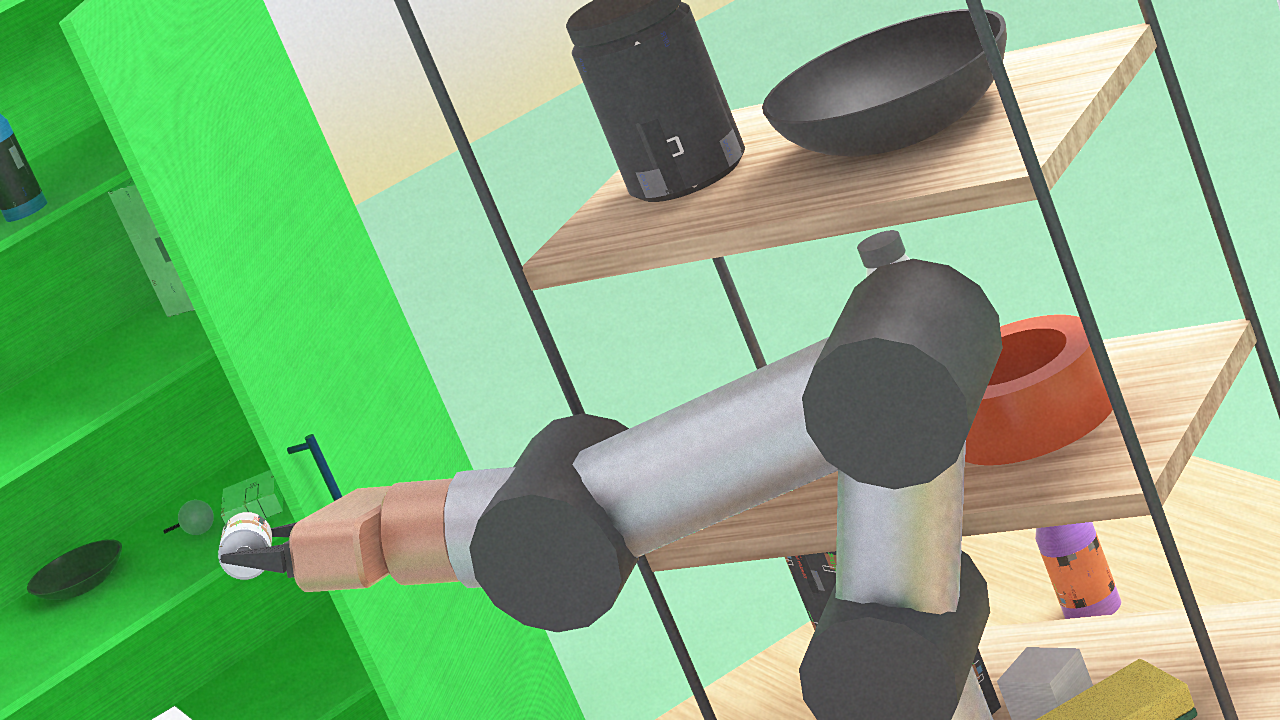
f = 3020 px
sensor-to-block at (1043, 681) distance = 2.0m.
point (994, 242) vs point (1261, 632) nearer = Point (1261, 632).
point (1015, 41)-the bottle at (1078, 570) closer to camera = The bottle at (1078, 570).
